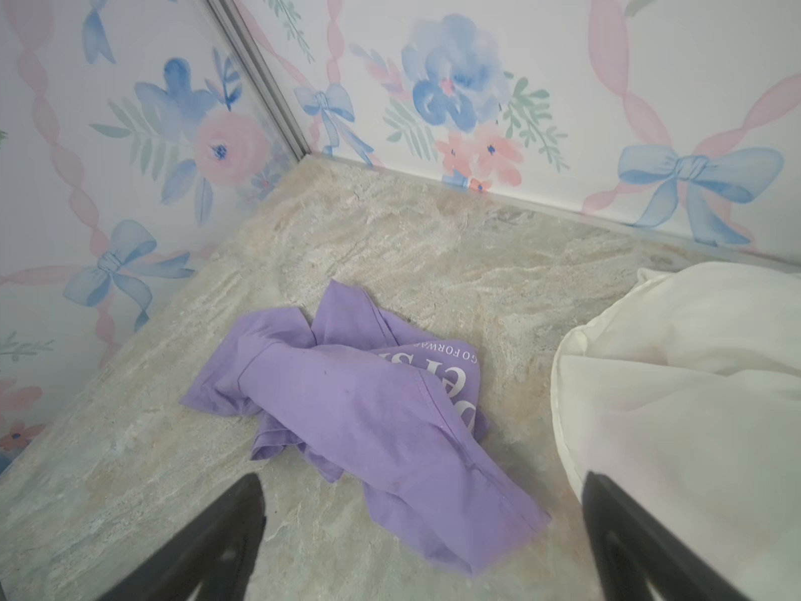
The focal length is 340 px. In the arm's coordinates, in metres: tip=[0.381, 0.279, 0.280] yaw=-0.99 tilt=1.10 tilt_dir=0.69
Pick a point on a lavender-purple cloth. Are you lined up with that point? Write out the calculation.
Lavender-purple cloth: at (365, 411)
Spot straight below the gripper: (479, 533)
Error right in the image ≈ -0.090 m
Error up in the image ≈ 0.085 m
Image right, in the arm's axes = (cos(yaw), sin(yaw)) = (cos(-0.99), sin(-0.99)) = (0.549, -0.836)
Image up, in the arm's axes = (-sin(yaw), cos(yaw)) = (0.836, 0.549)
Move = error right × image right + error up × image up = -0.090 × (0.549, -0.836) + 0.085 × (0.836, 0.549) = (0.022, 0.122) m
Goal = tip + move = (0.381, 0.279) + (0.022, 0.122) = (0.403, 0.401) m
Length of the move = √(0.022² + 0.122²) = 0.124 m
Lined up (within 0.02 m)? 0.124 ≥ 0.02, so no
